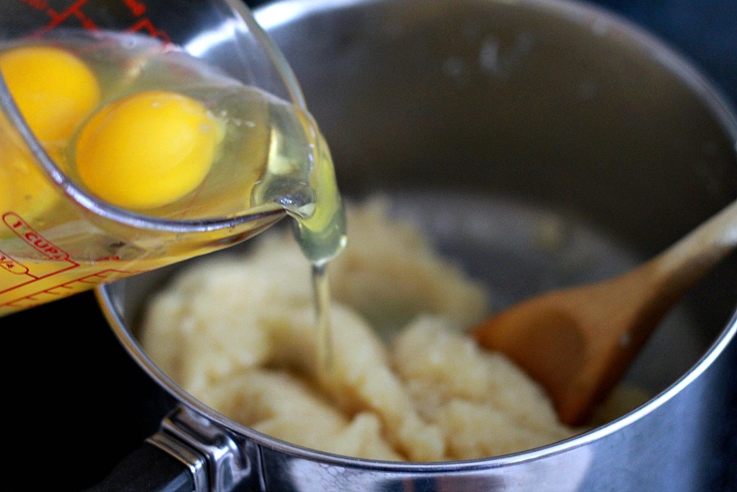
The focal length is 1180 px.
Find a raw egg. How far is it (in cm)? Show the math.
Position in the image: (147, 149)
Edges: (77, 169), (221, 126)
Size in pixels = sqrt((221 - 77)**2 + (169 - 126)**2) = 150 px
True size ~ 3.9 cm
Distance = focal length * true size / size in pixels = 1180 * 3.9 / 150 = 30.7 cm
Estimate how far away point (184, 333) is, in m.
0.40
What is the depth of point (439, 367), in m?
0.39
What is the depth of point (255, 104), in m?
0.34
